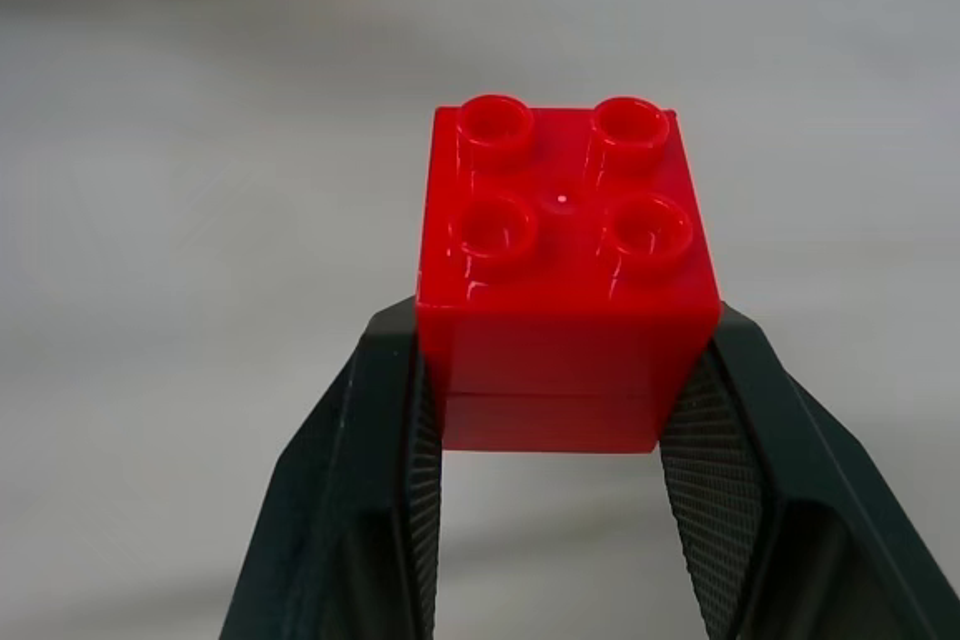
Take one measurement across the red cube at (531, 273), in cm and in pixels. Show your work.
Real span ≈ 3.1 cm
Endpoints: (421, 272), (713, 275)
Span in pixels = √((713 − 421)² + (275 − 272)²) = 292 px
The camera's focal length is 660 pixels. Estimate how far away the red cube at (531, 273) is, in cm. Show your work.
Depth = focal length × real span / span in pixels = 660 × 3.1 / 292 = 7.0 cm
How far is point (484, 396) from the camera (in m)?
0.081
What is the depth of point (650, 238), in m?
0.071
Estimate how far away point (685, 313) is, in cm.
6.8
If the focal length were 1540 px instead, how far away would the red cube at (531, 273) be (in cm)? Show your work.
Depth = focal length × real span / span in pixels = 1540 × 3.1 / 292 = 16.3 cm
